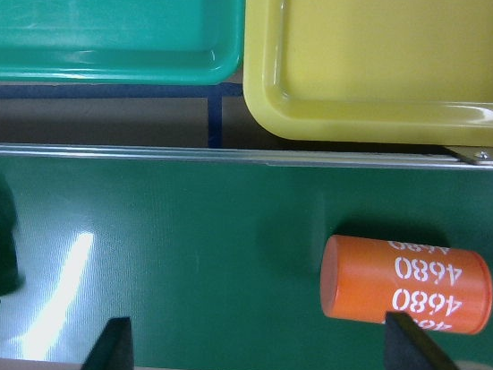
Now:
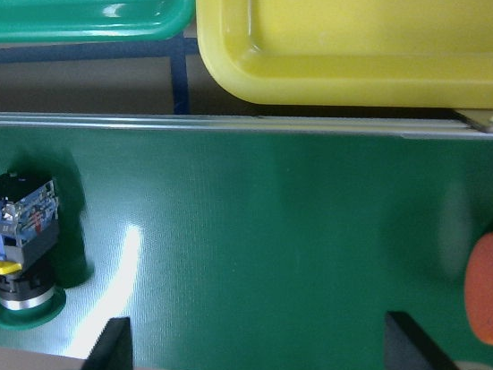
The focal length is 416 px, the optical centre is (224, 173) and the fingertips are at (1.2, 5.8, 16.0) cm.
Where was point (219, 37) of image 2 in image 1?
[261, 84]
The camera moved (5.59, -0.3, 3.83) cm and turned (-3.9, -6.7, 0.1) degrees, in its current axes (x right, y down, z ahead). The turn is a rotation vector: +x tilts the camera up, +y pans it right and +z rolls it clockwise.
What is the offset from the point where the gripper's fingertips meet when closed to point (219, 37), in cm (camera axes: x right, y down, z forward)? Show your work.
Same point in image 1: (261, 84)
Lens distortion: small
Without the rotation = (261, 84) rotated by (3.9, 6.7, -0.1) degrees = (312, 52)
Shift in x = 312 − 219 = 93 px
Pixels from centre = 312 − 224 = 88 px
Depth = (focal length × move right − pixels from centre × move ahead) / shift = (416 × 5.59 − 88 × 3.83) / 93 = (2325.44 − 337.04) / 93 = 1988.4 / 93 = 21.4 cm
Right of the camera = (x − centre x) × depth / focal length = (219 − 224) × 21.4 / 416 = -0.3 cm
Down from the camera = (y − centre y) × depth / focal length = (37 − 173) × 21.4 / 416 = -7.0 cm
Offset = (right, down, depth) − fingertips = (-0.3, -7.0, 21.4) − (1.2, 5.8, 16.0) = (-1.5, -12.8, 5.4) cm
Would the fingertips close on that exact spot? no
